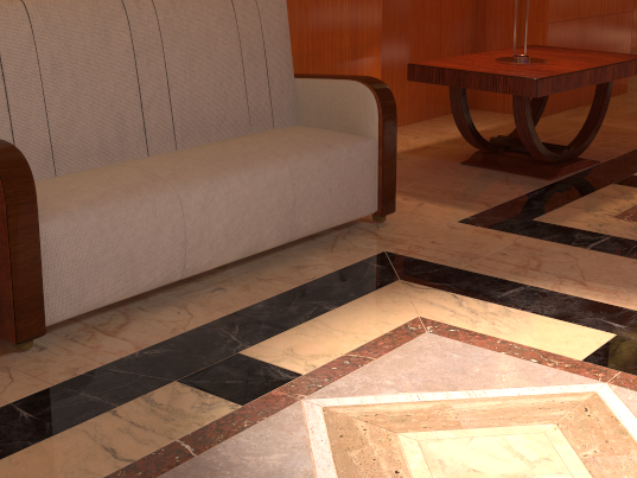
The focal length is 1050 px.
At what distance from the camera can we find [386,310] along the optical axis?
11.0ft

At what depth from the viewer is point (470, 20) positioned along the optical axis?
21.8ft

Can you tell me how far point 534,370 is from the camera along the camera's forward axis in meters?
2.89

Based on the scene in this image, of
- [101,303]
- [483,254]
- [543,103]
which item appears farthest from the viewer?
[543,103]

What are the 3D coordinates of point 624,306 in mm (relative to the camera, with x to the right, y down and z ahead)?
(989, 219, 3361)

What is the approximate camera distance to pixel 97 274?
315 cm

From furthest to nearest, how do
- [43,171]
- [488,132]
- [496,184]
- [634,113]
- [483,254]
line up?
[634,113]
[488,132]
[496,184]
[483,254]
[43,171]

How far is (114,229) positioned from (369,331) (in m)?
0.82

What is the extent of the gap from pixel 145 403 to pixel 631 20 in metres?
5.72

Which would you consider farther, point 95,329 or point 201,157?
point 201,157

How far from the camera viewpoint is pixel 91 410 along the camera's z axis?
269 centimetres

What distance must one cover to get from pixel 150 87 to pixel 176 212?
0.61 meters

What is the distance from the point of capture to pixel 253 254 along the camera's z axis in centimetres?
370

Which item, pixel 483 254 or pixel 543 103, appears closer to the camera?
pixel 483 254

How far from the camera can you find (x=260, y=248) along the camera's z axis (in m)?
3.70

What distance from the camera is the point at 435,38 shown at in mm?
6385

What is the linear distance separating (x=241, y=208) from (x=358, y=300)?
513 millimetres

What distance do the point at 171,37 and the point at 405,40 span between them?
8.55 feet

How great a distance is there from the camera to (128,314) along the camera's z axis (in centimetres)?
332

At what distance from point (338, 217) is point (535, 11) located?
9.97ft

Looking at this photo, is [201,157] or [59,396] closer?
[59,396]

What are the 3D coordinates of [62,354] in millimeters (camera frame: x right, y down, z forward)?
(-718, 321, 3033)

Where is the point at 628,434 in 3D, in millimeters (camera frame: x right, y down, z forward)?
(750, 474, 2535)
